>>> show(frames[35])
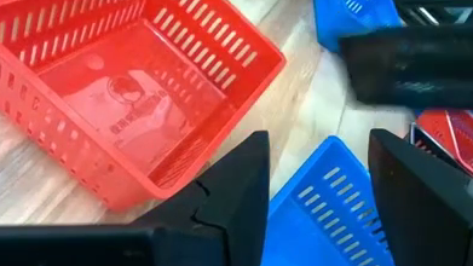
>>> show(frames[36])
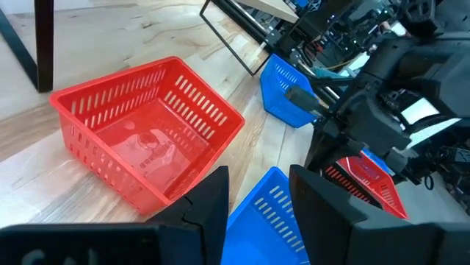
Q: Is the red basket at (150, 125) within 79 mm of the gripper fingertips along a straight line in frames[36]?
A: no
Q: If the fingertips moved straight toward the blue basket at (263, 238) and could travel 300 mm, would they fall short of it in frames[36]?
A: no
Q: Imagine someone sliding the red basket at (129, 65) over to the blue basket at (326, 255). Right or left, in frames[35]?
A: right
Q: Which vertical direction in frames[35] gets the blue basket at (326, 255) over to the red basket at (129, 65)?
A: up
